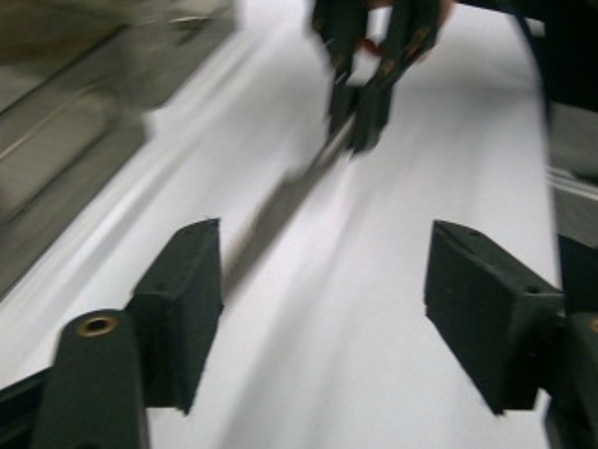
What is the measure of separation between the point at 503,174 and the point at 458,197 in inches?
1.77

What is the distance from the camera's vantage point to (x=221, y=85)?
31.8cm

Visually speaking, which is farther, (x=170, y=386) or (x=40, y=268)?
(x=40, y=268)

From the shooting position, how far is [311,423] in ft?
0.567

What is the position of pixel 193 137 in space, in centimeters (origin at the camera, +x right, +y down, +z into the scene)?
(-7.3, -6.0, 27.7)

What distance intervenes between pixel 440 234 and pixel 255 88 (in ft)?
0.851

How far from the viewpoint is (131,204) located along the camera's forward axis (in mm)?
236

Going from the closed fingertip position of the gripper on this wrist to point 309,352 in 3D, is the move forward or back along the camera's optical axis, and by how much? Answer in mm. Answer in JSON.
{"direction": "forward", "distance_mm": 79}

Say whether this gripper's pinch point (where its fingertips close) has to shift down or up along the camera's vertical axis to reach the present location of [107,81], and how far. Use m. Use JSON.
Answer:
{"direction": "up", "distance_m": 0.085}

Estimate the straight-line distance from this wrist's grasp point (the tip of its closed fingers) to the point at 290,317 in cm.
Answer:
9.8

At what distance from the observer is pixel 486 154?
0.295 m

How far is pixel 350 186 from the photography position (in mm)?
263

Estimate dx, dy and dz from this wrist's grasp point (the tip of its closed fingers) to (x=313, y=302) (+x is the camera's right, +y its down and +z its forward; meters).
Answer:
(0.000, 0.032, 0.095)

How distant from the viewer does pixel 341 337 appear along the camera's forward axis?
198 mm

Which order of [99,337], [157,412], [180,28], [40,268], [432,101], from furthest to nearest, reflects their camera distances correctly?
[432,101] > [180,28] > [40,268] > [157,412] > [99,337]

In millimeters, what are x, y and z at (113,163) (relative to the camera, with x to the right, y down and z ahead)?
(-112, -37, 242)

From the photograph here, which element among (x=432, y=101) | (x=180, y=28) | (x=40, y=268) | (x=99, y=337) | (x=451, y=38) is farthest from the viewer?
(x=451, y=38)

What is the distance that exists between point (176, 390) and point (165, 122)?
0.246 metres

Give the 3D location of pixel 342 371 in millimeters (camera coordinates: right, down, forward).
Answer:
(20, 68, 188)

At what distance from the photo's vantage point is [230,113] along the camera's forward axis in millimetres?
297

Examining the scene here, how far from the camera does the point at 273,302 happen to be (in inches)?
8.13

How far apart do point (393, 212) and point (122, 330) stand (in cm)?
20.9

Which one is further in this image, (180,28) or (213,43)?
(213,43)

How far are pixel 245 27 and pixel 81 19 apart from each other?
167 mm

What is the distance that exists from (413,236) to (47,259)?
0.203 m

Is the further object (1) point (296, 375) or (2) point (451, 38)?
(2) point (451, 38)

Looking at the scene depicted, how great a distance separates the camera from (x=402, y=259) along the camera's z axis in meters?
0.231
